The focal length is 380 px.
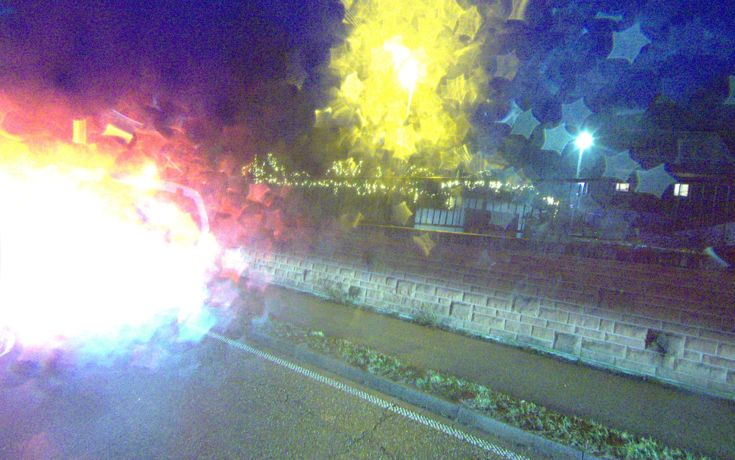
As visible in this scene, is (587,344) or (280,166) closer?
(587,344)

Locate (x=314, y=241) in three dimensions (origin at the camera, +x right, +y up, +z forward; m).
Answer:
(-1.26, -0.02, 8.64)

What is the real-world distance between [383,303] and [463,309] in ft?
5.34

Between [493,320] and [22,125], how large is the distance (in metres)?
38.7

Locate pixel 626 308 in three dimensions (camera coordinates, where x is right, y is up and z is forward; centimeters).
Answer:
(369, -94, 543)

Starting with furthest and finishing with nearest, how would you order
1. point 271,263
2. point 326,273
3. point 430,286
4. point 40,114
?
point 271,263
point 326,273
point 430,286
point 40,114

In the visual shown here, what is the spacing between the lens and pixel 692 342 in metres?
5.03

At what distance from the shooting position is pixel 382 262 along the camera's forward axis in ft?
25.1

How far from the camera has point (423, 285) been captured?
23.4 ft

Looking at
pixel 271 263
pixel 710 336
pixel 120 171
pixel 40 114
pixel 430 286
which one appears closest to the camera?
pixel 40 114

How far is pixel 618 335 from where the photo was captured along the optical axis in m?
5.47

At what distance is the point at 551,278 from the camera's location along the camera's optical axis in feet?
19.7

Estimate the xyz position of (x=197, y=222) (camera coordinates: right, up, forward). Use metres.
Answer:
(-2.01, 0.20, 4.43)

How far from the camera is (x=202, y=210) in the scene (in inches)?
175

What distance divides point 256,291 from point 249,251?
1086mm

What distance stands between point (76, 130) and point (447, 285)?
5615mm

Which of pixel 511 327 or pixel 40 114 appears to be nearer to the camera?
pixel 40 114

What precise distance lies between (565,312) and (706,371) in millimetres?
1732

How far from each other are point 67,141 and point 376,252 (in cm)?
529

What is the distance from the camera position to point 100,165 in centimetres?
355

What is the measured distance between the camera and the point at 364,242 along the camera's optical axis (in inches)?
312

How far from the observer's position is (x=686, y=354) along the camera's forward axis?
16.6ft

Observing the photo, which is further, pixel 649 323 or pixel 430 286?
pixel 430 286
